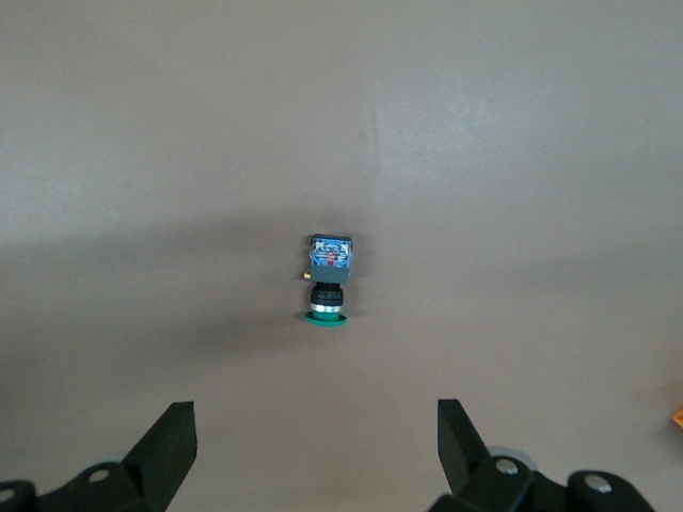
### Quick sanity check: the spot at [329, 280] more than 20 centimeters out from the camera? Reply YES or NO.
YES

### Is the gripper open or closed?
The gripper is open, with a wide gap between its two black fingers.

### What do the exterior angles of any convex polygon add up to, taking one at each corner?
They always add up to 360 degrees.

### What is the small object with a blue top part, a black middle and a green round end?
It looks like a push-button switch.

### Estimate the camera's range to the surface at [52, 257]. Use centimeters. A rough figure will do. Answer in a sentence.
I'd estimate 37 centimeters.

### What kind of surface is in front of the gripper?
It is a plain, smooth surface in a greyish-beige colour.

